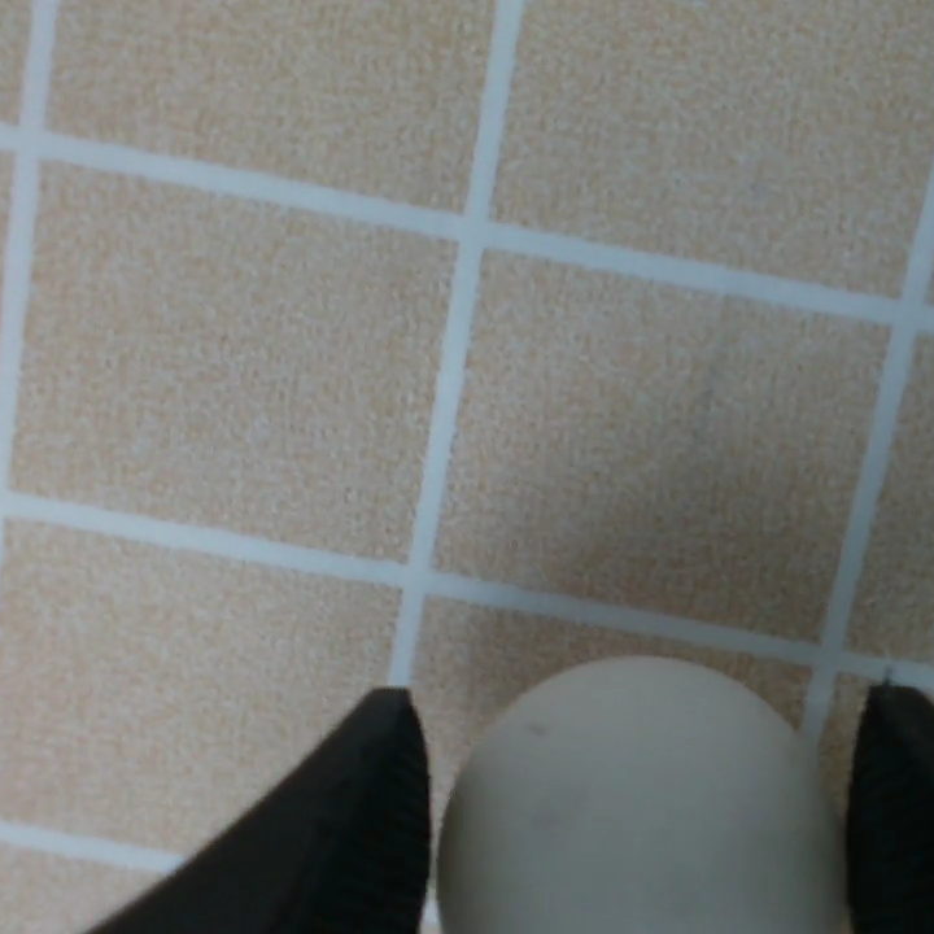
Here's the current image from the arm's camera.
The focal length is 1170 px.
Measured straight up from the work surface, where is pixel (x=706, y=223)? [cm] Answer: 0
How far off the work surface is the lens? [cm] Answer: 13
